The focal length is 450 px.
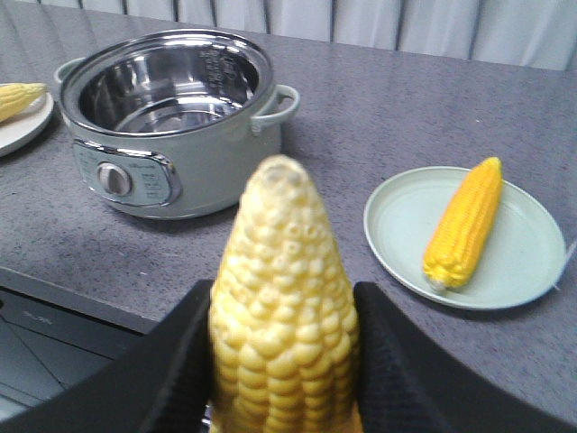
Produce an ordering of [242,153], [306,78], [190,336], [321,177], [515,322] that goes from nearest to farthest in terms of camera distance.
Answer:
1. [190,336]
2. [515,322]
3. [242,153]
4. [321,177]
5. [306,78]

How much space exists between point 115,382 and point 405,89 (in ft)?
2.335

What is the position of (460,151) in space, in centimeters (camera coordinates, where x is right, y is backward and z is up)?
(22.9, -59.7, 6.6)

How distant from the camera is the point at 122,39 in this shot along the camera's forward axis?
89.6 centimetres

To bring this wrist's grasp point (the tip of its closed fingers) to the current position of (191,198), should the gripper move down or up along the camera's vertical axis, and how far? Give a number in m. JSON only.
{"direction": "up", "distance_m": 0.032}

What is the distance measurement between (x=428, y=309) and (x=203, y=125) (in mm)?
280

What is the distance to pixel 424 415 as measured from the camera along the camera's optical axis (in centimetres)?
6.4

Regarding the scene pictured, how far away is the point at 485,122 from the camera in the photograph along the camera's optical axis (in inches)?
25.30

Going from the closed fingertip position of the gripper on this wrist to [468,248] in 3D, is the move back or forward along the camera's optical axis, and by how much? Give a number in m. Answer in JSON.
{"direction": "forward", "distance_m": 0.300}

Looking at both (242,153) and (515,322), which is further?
(242,153)

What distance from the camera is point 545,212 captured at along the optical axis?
1.560ft

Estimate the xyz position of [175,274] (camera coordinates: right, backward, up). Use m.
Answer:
(-0.119, -0.468, -0.078)

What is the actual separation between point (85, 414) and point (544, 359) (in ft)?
1.399

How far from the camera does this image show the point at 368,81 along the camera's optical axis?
0.739 metres

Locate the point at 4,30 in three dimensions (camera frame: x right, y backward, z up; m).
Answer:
(-0.597, -0.938, 0.358)

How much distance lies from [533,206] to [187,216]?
0.377 metres

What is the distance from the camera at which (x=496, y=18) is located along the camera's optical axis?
736 mm

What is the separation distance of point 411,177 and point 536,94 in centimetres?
31.5

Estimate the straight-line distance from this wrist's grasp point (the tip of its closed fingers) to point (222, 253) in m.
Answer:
0.373

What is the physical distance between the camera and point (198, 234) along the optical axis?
0.506m

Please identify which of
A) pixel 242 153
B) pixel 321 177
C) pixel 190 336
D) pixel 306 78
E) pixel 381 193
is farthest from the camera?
pixel 306 78

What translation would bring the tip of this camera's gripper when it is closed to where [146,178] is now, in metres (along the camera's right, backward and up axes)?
(-0.142, -0.326, 0.053)

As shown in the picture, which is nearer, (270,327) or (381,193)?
(270,327)

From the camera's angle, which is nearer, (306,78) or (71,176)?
(71,176)

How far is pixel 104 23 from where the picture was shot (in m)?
0.948

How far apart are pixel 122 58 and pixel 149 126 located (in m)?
0.091

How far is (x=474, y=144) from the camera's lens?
605 millimetres
